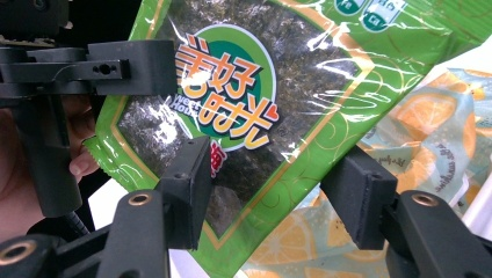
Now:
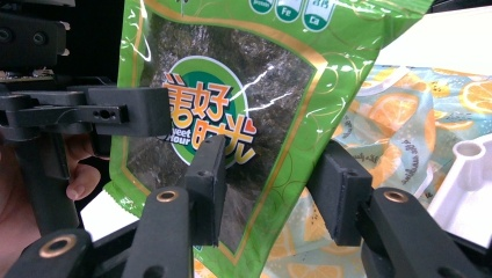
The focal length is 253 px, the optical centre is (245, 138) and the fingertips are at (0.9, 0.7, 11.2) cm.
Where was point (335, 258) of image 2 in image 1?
[358, 265]
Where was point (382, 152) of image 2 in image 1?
[412, 155]
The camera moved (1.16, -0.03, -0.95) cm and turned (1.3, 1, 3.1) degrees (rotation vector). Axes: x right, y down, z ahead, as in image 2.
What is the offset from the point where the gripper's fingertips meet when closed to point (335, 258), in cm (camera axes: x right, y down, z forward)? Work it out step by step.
Match in image 1: (358, 265)
Lens distortion: small
Without the rotation = (358, 265) rotated by (-1.3, -1, -3.1) degrees = (361, 265)
Parallax in x = 361 - 335 = 26 px
Pixels from centre = 361 - 245 = 116 px
Depth = (focal length × move right - pixels from centre × move ahead) / parallax = (253 × 1.16 - 116 × (-0.95)) / 26 = (293.48 - (-110.2)) / 26 = 403.68 / 26 = 15.5 cm
Right of the camera = (x - centre x) × depth / focal length = (335 - 245) × 15.5 / 253 = 5.5 cm
Down from the camera = (y - centre y) × depth / focal length = (258 - 138) × 15.5 / 253 = 7.4 cm
Offset = (right, down, depth) - fingertips = (5.5, 7.4, 15.5) - (0.9, 0.7, 11.2) = (4.6, 6.7, 4.3) cm
Between the fingers? no
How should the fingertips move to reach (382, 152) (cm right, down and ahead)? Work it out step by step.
Match in image 1: (412, 155)
Lens distortion: small
Without the rotation = (412, 155) rotated by (-1.3, -1, -3.1) degrees = (407, 152)
Parallax in x = 407 - 382 = 25 px
Pixels from centre = 407 - 245 = 162 px
Depth = (focal length × move right - pixels from centre × move ahead) / parallax = (253 × 1.16 - 162 × (-0.95)) / 25 = (293.48 - (-153.9)) / 25 = 447.38 / 25 = 17.9 cm
Right of the camera = (x - centre x) × depth / focal length = (382 - 245) × 17.9 / 253 = 9.7 cm
Down from the camera = (y - centre y) × depth / focal length = (152 - 138) × 17.9 / 253 = 1.0 cm
Offset = (right, down, depth) - fingertips = (9.7, 1.0, 17.9) - (0.9, 0.7, 11.2) = (8.8, 0.3, 6.7) cm
Between the fingers? no
